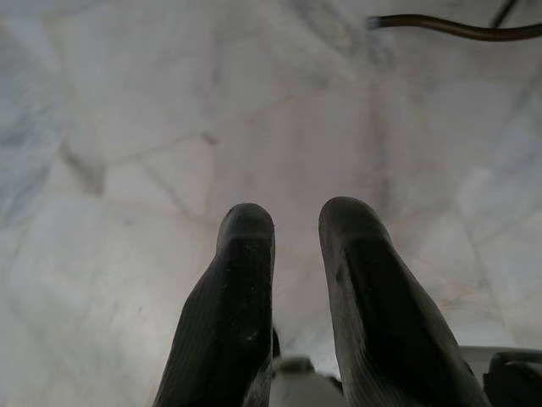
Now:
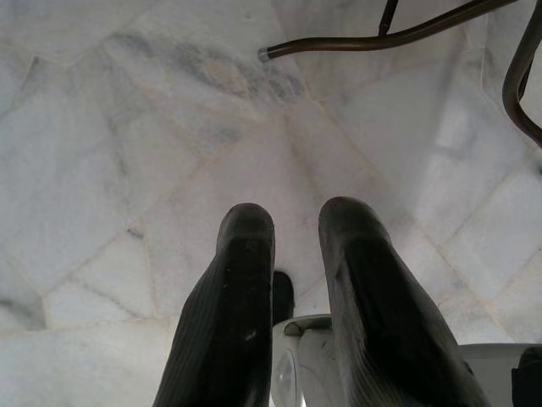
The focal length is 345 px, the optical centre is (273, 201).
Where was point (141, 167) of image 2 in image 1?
[233, 82]
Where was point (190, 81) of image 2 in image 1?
[300, 24]
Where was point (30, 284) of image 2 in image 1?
[99, 152]
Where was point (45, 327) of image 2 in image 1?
[100, 194]
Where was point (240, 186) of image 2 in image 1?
[316, 129]
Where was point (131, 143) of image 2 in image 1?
[231, 59]
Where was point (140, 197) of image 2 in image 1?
[224, 108]
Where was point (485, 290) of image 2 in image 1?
[505, 295]
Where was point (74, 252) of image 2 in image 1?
[149, 137]
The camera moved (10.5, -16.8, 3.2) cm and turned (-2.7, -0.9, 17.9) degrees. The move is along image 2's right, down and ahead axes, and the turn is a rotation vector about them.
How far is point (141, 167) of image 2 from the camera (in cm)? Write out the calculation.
In image 1: (233, 82)
Lens distortion: small
Corrected for the turn = (233, 82) rotated by (2.7, 0.9, -17.9) degrees = (200, 82)
Disparity in y = 82 - 167 = -85 px
Pixels from centre = 82 - 201 = -119 px
Depth = (focal length × move down - pixels from centre × move ahead) / disparity = (345 × (-16.8) - (-119) × 3.2) / (-85) = (-5796 - (-380.8)) / (-85) = -5415.2 / (-85) = 63.7 cm
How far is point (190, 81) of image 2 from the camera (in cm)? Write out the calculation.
In image 1: (300, 24)
Lens distortion: small
Corrected for the turn = (300, 24) rotated by (2.7, 0.9, -17.9) degrees = (246, 3)
Disparity in y = 3 - 81 = -78 px
Pixels from centre = 3 - 201 = -198 px
Depth = (focal length × move down - pixels from centre × move ahead) / disparity = (345 × (-16.8) - (-198) × 3.2) / (-78) = (-5796 - (-633.6)) / (-78) = -5162.4 / (-78) = 66.2 cm
